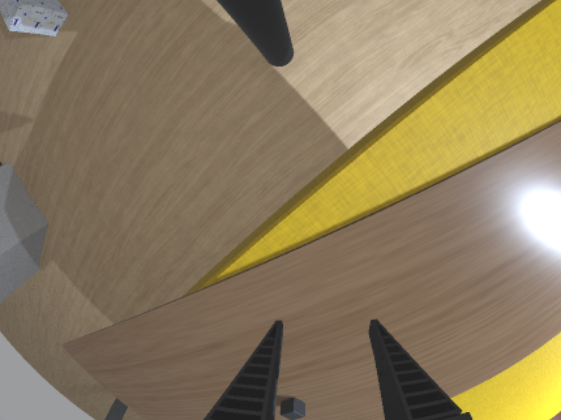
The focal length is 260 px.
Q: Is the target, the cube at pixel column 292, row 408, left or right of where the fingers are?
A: Left, judging by the image.
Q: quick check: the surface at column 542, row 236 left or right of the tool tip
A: It's right for the surface at column 542, row 236.
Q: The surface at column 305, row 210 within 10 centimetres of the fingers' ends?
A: Yes
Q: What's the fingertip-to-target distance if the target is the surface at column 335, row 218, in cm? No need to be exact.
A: It's 6 centimetres.
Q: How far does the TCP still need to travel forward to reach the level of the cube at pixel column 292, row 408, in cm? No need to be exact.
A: The cube at pixel column 292, row 408 is 3 centimetres ahead.
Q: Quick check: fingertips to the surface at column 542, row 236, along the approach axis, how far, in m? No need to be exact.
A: Approximately 0.04 metres.
